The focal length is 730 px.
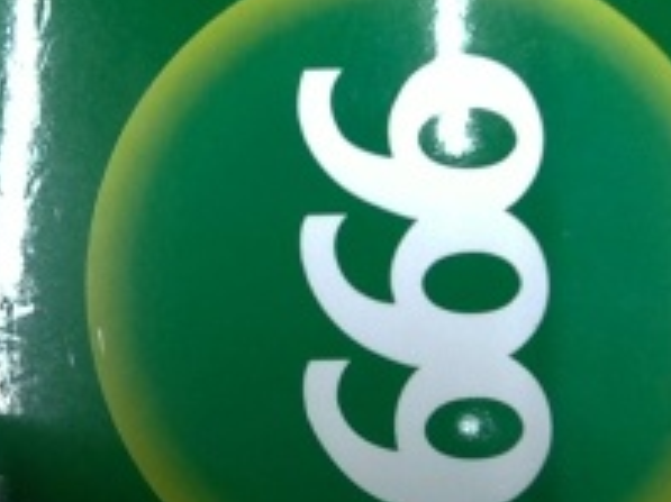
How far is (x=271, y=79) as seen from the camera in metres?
0.07

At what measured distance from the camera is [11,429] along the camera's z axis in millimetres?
66

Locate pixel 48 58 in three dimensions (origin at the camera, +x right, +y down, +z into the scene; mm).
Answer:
(-26, -17, 66)

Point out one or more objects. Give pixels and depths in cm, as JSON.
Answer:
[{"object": "glossy green box", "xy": [419, 294], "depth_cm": 6.5}]

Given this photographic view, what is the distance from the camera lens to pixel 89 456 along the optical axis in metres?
0.07

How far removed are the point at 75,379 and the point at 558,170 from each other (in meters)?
0.05

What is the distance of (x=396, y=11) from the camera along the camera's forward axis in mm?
65

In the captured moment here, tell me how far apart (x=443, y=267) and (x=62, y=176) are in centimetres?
3.5

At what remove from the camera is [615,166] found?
0.07 m

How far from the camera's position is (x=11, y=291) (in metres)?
0.07

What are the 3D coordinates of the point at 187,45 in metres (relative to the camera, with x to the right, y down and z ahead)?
(-0.013, -0.018, 0.066)

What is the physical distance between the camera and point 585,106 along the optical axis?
2.56 inches

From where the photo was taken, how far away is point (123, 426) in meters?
0.07
